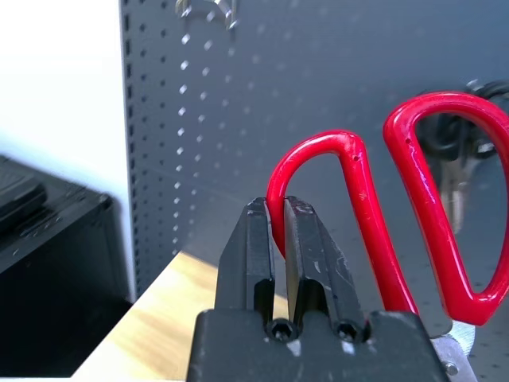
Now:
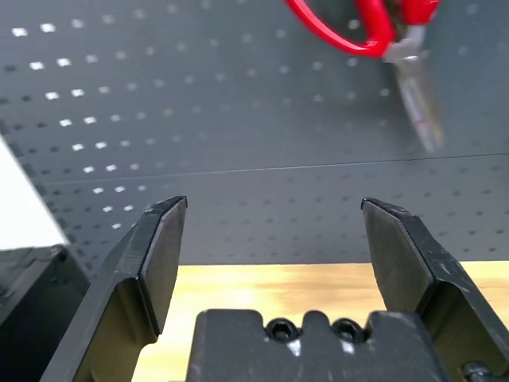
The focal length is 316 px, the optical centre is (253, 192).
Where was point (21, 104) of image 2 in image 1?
[160, 112]
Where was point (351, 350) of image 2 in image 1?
on the gripper
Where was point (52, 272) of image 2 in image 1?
[94, 215]
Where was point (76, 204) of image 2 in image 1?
[158, 190]
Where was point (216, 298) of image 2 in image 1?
hidden
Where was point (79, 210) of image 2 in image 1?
[158, 195]
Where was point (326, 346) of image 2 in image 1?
on the gripper
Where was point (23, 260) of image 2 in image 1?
[75, 195]
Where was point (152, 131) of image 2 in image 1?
[242, 171]
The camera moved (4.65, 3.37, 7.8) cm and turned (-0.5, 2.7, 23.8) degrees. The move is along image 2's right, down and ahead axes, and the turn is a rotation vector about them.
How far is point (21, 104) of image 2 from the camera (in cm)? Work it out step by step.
In image 1: (160, 112)
Lens distortion: small
Without the rotation = (160, 112) rotated by (0.5, -2.7, -23.8) degrees = (118, 156)
Parallax in x = 118 − 21 = 97 px
Pixels from centre = 118 − 253 = -135 px
Depth = (focal length × move right − pixels from centre × move ahead) ÷ parallax = (316 × 4.65 − (-135) × 7.8) ÷ 97 = (1469.4 − (-1053)) ÷ 97 = 2522.4 ÷ 97 = 26.0 cm
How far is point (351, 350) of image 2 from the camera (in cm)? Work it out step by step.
In image 1: it moves with the camera, so can't triangulate
Depth ≈ 5.8 cm
